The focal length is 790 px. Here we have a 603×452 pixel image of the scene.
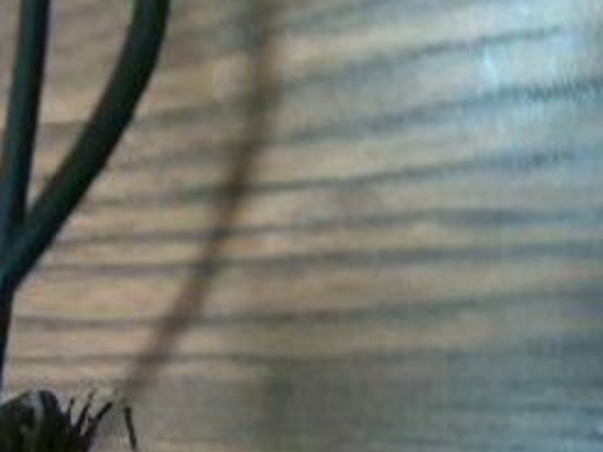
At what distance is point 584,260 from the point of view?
112 mm

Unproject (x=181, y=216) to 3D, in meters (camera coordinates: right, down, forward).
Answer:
(-0.020, -0.002, 0.143)

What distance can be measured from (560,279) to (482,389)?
0.073ft

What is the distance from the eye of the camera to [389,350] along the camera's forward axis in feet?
0.427

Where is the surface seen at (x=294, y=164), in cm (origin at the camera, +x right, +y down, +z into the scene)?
(-0.1, -1.0, 13.1)

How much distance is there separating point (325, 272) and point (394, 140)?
0.083ft

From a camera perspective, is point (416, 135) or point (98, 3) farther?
point (98, 3)

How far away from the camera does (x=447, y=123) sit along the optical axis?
117mm

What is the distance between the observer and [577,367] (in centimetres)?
11.6

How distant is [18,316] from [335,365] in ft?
0.219

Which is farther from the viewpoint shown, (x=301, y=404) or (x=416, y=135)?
(x=301, y=404)

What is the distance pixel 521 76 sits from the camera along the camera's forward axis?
11.0cm

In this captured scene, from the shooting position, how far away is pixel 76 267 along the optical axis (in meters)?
0.156

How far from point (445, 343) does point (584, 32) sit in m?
0.052

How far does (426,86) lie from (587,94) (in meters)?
0.024

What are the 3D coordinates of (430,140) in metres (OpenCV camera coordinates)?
(0.020, -0.013, 0.119)

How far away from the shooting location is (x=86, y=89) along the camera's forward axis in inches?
5.77

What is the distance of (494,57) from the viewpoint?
0.365 ft

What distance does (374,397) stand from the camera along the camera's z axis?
0.133 meters
